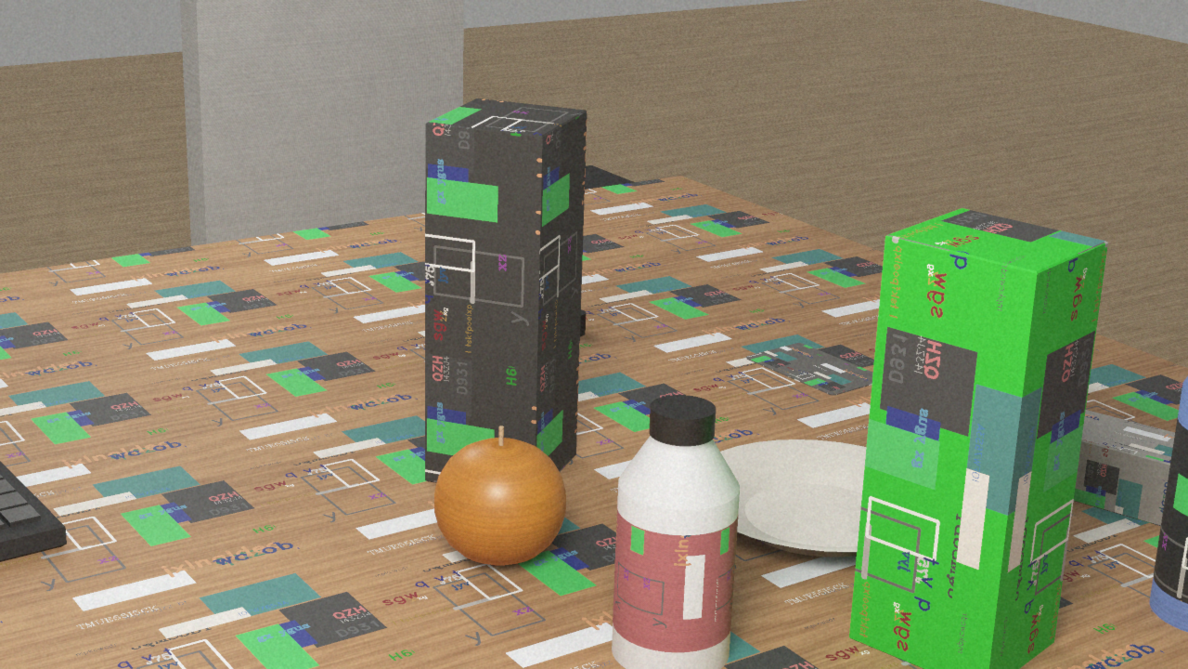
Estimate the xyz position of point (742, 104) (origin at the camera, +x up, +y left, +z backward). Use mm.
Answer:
(650, -419, -5040)

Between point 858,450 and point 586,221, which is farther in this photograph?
point 586,221

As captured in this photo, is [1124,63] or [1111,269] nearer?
[1111,269]

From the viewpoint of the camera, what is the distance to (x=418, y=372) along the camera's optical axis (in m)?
1.190

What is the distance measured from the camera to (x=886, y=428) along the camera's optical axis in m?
0.824

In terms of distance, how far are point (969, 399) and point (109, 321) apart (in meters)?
0.699

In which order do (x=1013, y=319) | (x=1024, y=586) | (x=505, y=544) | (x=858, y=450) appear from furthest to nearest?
(x=858, y=450), (x=505, y=544), (x=1024, y=586), (x=1013, y=319)

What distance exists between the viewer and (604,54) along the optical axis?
5683 millimetres

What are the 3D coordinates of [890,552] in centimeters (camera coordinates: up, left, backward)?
(-10.3, -14.0, -83.9)

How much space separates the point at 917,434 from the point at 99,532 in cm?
43.8

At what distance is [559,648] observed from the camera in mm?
851

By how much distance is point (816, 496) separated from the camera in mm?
1014

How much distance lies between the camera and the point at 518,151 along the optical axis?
94.2cm

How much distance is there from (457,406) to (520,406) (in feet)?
0.126

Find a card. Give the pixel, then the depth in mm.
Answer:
(814, 368), 1218 mm

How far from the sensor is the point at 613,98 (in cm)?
505.5

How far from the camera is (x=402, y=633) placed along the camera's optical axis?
2.820ft

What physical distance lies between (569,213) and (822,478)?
0.701 feet
